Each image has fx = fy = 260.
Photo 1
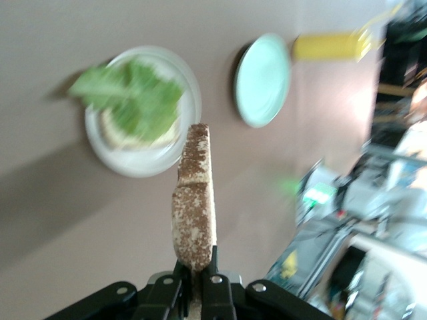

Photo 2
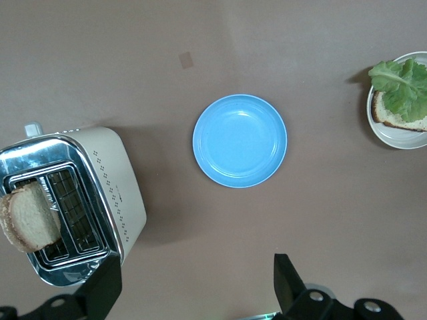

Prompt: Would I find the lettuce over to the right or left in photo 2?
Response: Right.

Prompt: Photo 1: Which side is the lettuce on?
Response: Left.

